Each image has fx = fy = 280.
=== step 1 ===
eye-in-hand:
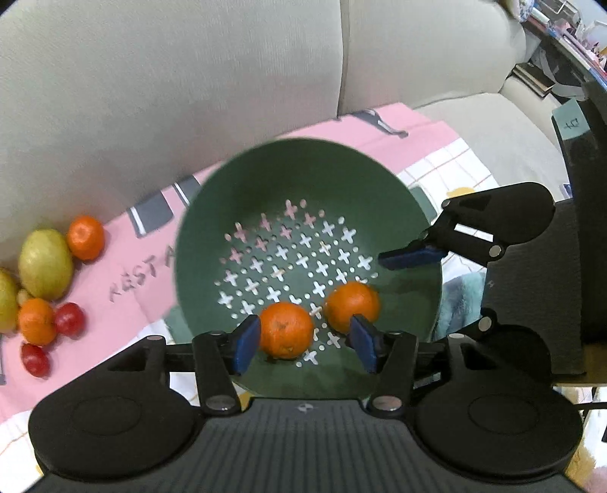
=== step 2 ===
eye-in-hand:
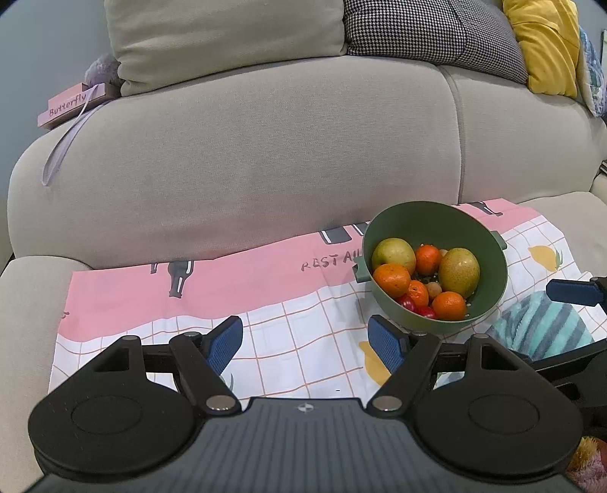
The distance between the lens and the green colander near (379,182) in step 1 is 235mm.
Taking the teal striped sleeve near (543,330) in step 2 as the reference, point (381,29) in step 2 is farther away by 172mm.
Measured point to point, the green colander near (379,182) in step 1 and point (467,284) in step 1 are 126mm apart.
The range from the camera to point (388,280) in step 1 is 248mm.
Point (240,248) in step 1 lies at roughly 248mm from the camera.
